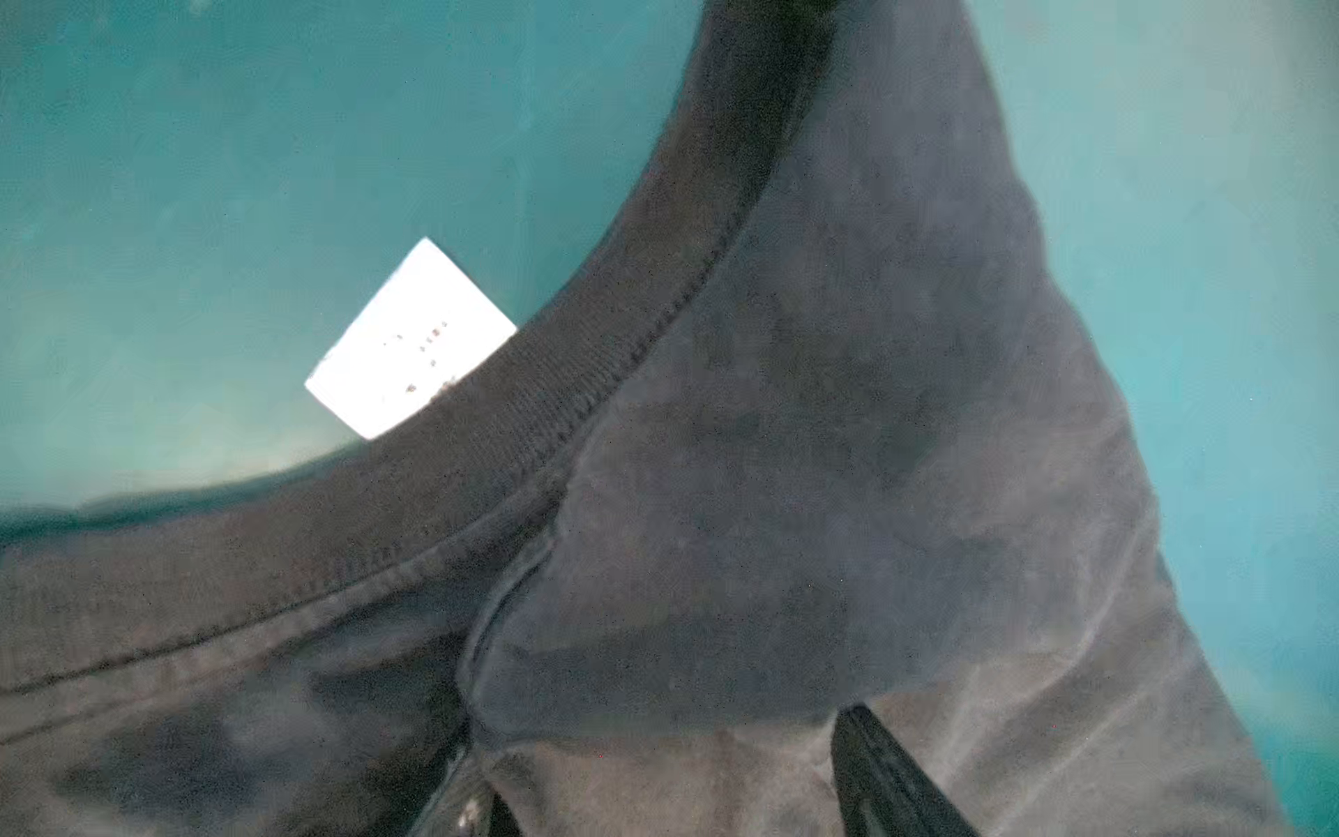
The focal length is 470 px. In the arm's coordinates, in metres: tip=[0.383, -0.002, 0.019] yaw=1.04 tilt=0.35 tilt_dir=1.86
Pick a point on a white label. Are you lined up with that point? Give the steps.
White label: at (429, 326)
Where the gripper would land: (650, 676)
Offset right in the image ~ -0.037 m
Offset up in the image ~ 0.070 m
Image right, in the arm's axes = (cos(yaw), sin(yaw)) = (cos(1.04), sin(1.04)) = (0.506, 0.862)
Image up, in the arm's axes = (-sin(yaw), cos(yaw)) = (-0.862, 0.506)
Move = offset right * image right + offset up * image up = -0.037 * (0.506, 0.862) + 0.070 * (-0.862, 0.506) = (-0.079, 0.004) m
Goal = tip + move = (0.383, -0.002) + (-0.079, 0.004) = (0.304, 0.002) m
Distance to move = sqrt((-0.079)**2 + 0.004**2) = 0.079 m
Lined up (within 0.02 m)? 0.079 >= 0.02, so no
